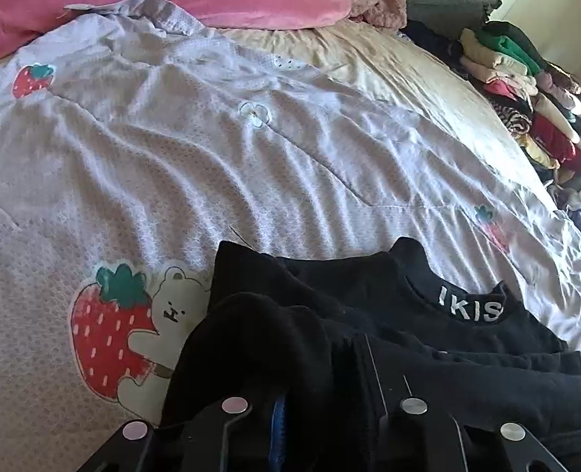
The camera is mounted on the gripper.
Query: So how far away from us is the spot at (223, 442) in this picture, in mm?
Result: 62
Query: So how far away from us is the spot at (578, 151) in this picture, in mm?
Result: 1240
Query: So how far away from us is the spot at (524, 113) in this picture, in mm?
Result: 1216
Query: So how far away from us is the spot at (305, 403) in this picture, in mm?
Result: 87
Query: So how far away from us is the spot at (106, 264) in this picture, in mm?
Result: 160
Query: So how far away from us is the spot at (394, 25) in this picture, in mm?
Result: 1178
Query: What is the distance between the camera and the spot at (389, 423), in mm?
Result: 68
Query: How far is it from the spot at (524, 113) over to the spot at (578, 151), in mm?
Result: 472
